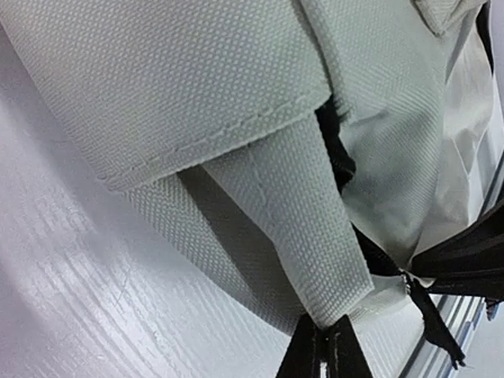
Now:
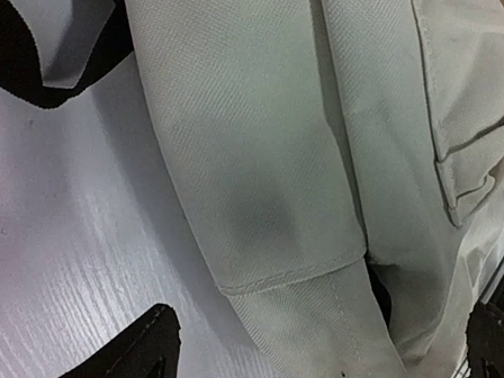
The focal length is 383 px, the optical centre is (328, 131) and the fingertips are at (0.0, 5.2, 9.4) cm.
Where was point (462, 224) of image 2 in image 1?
[444, 30]
